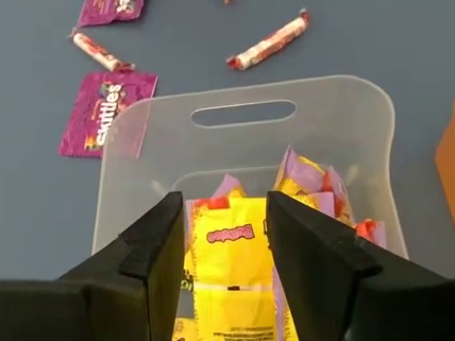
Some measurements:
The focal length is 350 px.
In the approach direction, what's the distance between the fingertips and the yellow packet at (230, 251)?
(1) 9 cm (2) 5 cm
Answer:
2
Shift needed to aim at the yellow packet at (230, 251), excluding any forward motion?
(1) 1 cm right / 5 cm up (2) 1 cm right / 5 cm down
Answer:
2
